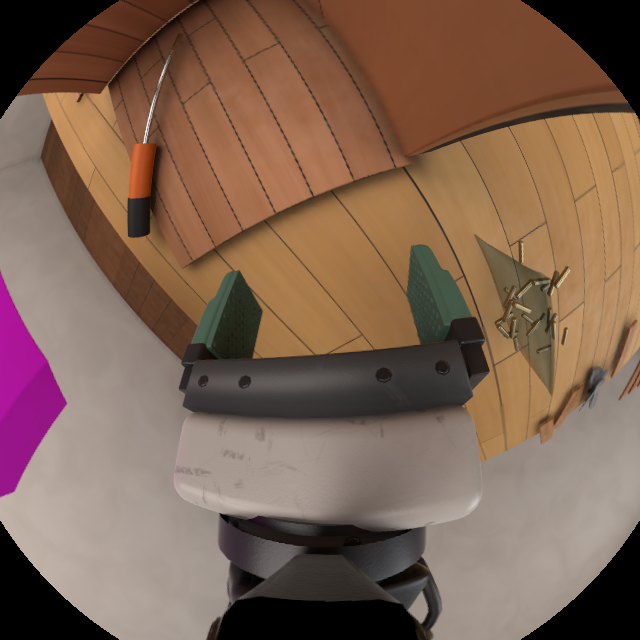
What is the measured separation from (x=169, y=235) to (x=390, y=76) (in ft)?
1.116

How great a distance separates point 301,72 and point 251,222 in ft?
0.670

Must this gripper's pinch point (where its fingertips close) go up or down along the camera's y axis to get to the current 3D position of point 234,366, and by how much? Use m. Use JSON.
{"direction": "down", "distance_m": 0.039}

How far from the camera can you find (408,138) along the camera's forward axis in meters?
0.148

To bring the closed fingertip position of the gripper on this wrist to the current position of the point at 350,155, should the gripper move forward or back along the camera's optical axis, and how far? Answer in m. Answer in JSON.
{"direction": "forward", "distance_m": 0.073}

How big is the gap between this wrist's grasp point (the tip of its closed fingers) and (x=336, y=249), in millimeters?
170

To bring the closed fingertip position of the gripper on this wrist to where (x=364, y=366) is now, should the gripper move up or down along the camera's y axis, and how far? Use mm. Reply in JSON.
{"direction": "down", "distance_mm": 36}

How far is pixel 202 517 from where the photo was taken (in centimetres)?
101.4

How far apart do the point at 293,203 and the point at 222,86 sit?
0.198 meters

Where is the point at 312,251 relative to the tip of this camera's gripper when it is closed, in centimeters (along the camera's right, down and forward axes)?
(-1.4, -6.7, 16.0)

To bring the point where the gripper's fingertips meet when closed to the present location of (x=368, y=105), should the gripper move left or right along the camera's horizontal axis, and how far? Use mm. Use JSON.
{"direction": "right", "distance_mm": 49}

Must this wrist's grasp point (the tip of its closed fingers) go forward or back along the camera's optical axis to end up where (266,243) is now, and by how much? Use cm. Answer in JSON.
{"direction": "forward", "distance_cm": 16.1}

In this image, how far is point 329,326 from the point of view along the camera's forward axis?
0.351m

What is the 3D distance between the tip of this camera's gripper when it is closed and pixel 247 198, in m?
0.193

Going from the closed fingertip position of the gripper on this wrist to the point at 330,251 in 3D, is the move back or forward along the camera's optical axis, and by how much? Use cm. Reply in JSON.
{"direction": "forward", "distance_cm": 15.7}

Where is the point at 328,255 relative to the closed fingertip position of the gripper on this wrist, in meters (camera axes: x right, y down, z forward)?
(0.007, -0.062, 0.160)

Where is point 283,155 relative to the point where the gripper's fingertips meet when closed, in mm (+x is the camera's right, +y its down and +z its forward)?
(-46, -164, 80)

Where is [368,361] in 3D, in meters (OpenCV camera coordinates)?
(0.014, 0.012, 0.065)

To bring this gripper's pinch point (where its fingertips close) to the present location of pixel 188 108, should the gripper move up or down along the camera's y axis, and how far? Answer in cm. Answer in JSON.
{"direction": "up", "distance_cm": 25.7}

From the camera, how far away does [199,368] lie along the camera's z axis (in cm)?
7.6
